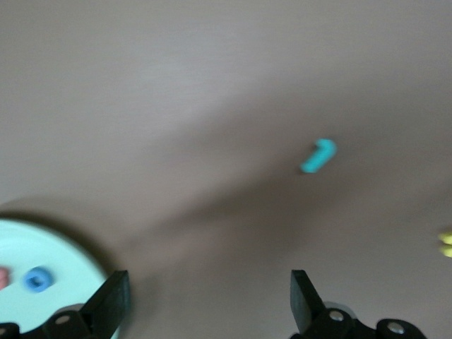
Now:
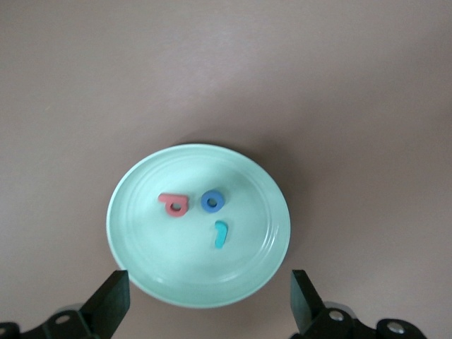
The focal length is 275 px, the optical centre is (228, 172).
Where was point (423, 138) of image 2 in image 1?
[277, 226]
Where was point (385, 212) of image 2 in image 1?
[240, 302]
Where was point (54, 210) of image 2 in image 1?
out of view
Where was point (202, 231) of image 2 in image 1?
[28, 308]
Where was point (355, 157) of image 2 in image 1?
[201, 241]
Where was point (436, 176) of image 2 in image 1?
[294, 268]
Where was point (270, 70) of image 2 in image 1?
[97, 143]
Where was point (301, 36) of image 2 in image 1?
[129, 109]
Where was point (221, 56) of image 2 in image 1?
[40, 123]
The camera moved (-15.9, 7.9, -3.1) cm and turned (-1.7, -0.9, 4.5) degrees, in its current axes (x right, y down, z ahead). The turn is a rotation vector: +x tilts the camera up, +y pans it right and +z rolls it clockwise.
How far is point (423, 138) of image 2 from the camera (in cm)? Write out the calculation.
Same point in image 1: (277, 226)
Lens distortion: small
Without the rotation = (277, 226) rotated by (1.7, 0.9, -4.5) degrees = (285, 214)
Parallax in x = 285 - 423 = -138 px
Pixels from centre = 285 - 228 = 57 px
Depth = (focal length * move right - pixels from centre * move ahead) / parallax = (275 * (-15.9) - 57 * (-3.1)) / (-138) = (-4372.5 - (-176.7)) / (-138) = -4195.8 / (-138) = 30.4 cm
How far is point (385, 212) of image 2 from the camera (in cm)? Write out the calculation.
Same point in image 1: (240, 302)
Lens distortion: small
Without the rotation = (240, 302) rotated by (1.7, 0.9, -4.5) degrees = (254, 291)
Parallax in x = 254 - 385 = -131 px
Pixels from centre = 254 - 228 = 26 px
Depth = (focal length * move right - pixels from centre * move ahead) / parallax = (275 * (-15.9) - 26 * (-3.1)) / (-131) = (-4372.5 - (-80.6)) / (-131) = -4291.9 / (-131) = 32.8 cm
